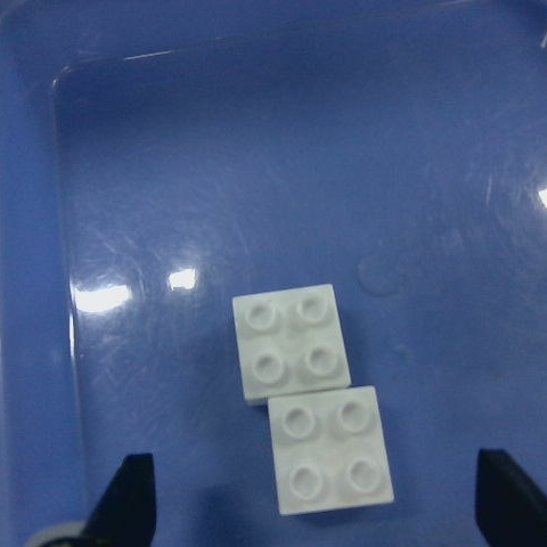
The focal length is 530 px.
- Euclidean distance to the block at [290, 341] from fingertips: 3.7 centimeters.
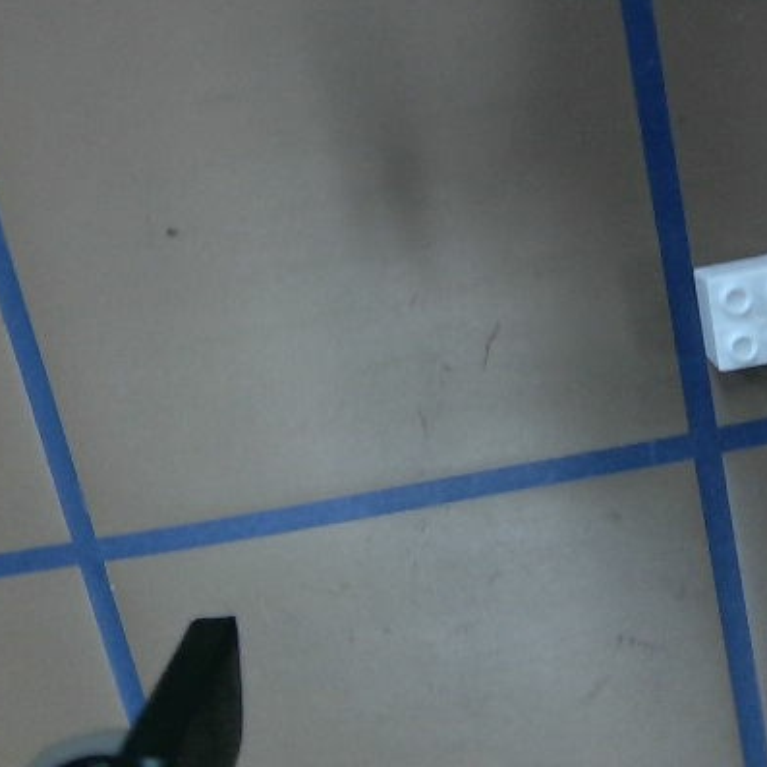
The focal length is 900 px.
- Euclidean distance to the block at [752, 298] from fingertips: 17.3 centimeters.
